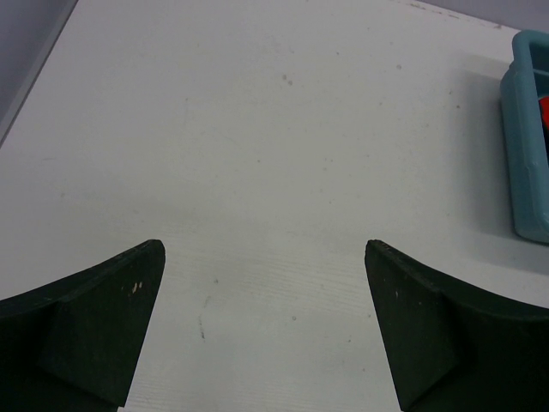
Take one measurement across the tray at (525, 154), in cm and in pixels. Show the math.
Real size ≈ 27.1 cm
Edge pixels: (524, 31), (524, 239)
Size in the image = 239 - 31 = 208 px
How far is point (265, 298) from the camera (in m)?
0.357
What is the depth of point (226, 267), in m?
0.361
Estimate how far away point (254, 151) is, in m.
0.414
